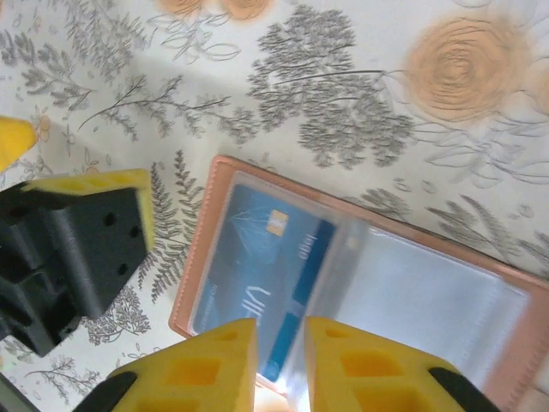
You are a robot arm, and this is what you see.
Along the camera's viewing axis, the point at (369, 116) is 6 inches out.
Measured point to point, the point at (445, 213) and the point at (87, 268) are 6 inches apart.
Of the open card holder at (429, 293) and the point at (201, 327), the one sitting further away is the point at (201, 327).
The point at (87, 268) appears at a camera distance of 5 inches.
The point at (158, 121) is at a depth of 8 inches.
